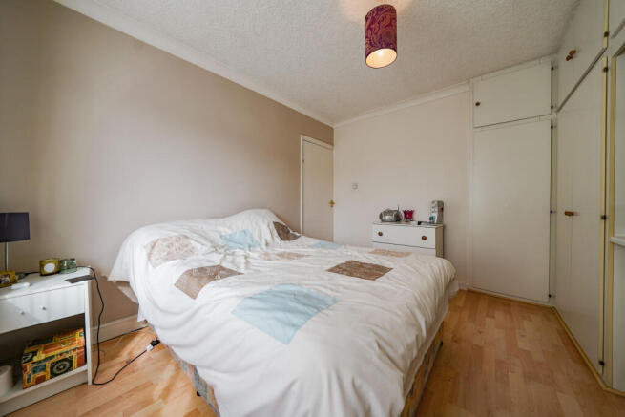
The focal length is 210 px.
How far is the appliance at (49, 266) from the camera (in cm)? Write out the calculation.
Endpoints: (39, 266), (60, 266)
Real span ~ 13.5 cm
Span in pixels = 60 - 39 = 21 px
Depth = focal length * real span / span in pixels = 210 * 13.5 / 21 = 135.0 cm
